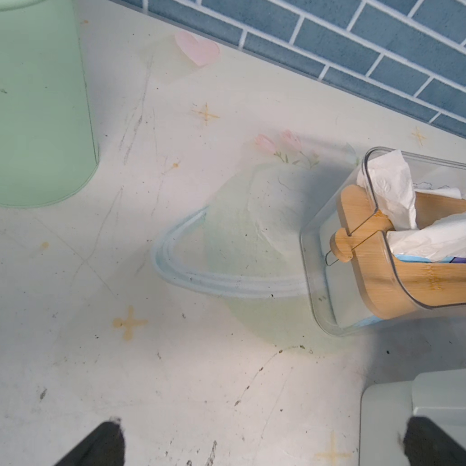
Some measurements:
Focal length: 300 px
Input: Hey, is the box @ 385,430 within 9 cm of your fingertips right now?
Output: no
